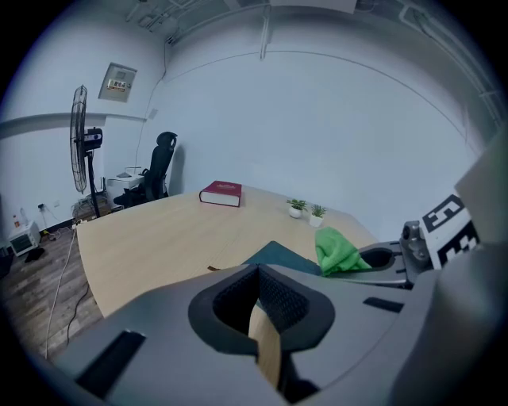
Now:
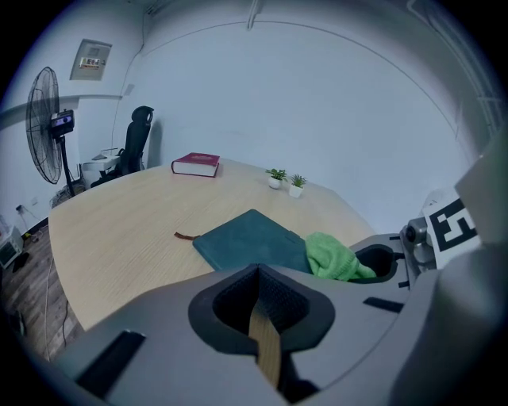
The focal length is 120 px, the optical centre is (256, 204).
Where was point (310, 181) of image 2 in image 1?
[328, 208]
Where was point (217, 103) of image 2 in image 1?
[236, 133]
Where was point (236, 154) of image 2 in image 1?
[254, 180]
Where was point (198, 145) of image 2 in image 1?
[219, 172]
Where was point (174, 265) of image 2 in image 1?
hidden
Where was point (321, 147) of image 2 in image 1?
[336, 173]
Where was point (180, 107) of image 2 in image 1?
[202, 135]
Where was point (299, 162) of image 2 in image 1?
[316, 187]
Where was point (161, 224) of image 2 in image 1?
[196, 256]
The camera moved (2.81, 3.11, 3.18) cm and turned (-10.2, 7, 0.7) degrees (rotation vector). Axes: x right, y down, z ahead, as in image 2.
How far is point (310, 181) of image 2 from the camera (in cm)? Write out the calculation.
Same point in image 1: (328, 208)
Lens distortion: too large to triangulate
Depth ≈ 90.2 cm
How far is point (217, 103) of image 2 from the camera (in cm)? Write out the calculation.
Same point in image 1: (236, 133)
Lens distortion: too large to triangulate
Depth ≈ 79.6 cm
